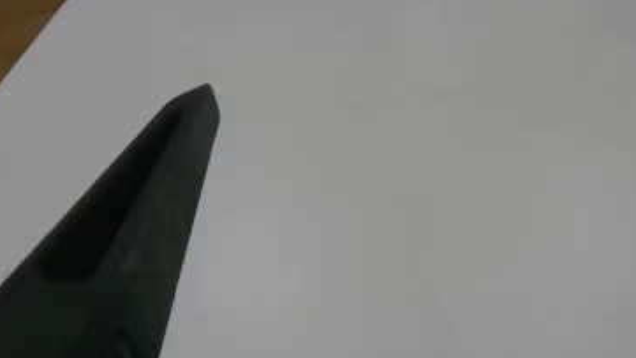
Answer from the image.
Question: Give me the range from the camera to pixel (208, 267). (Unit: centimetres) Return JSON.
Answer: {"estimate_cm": 27.4}

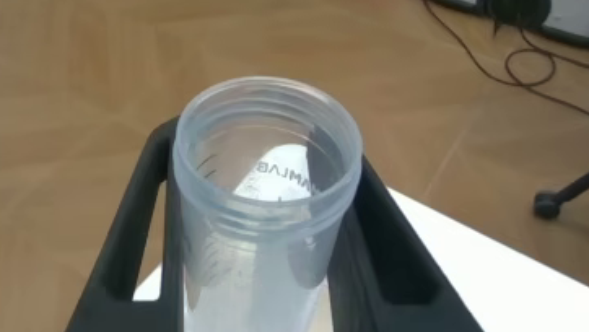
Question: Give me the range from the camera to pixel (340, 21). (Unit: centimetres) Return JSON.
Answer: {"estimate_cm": 173.8}

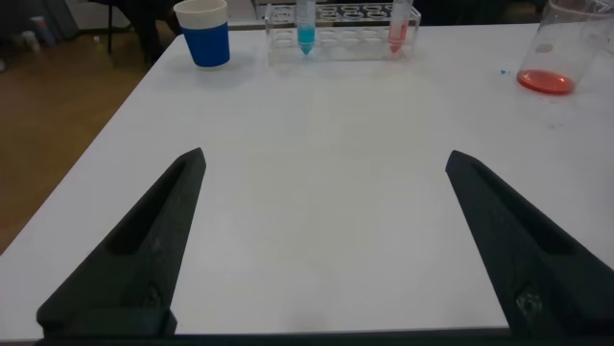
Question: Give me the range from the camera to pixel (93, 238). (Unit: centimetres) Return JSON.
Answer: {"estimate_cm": 27.0}

